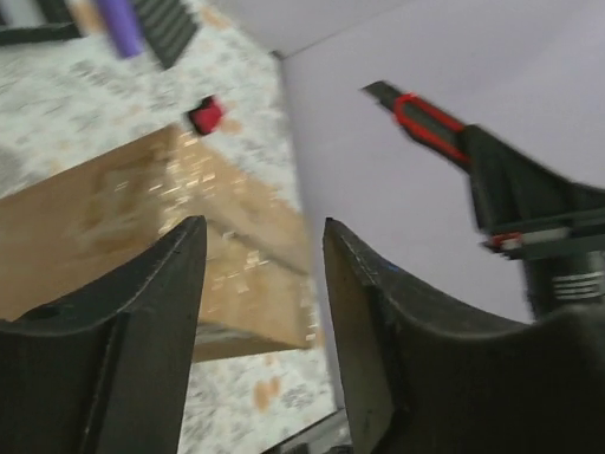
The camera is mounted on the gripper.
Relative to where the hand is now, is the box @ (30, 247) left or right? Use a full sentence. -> Horizontally, the box @ (30, 247) is offset from the gripper to the left.
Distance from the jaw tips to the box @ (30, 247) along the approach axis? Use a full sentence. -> Only counting the approach direction, the box @ (30, 247) is forward of the fingertip plane by 2.3in.
